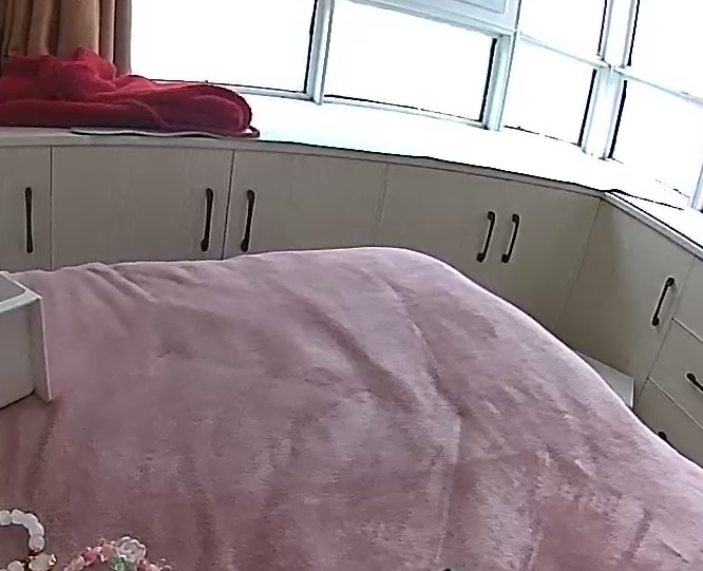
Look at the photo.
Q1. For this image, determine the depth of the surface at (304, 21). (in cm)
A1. about 183.5 cm

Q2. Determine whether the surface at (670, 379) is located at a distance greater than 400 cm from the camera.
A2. no

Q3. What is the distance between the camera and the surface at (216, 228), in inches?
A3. about 50.5 in

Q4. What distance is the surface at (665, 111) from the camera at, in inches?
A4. about 85.8 in

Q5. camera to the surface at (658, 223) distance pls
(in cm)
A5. about 153.3 cm

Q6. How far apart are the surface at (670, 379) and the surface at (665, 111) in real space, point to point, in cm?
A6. about 117.4 cm

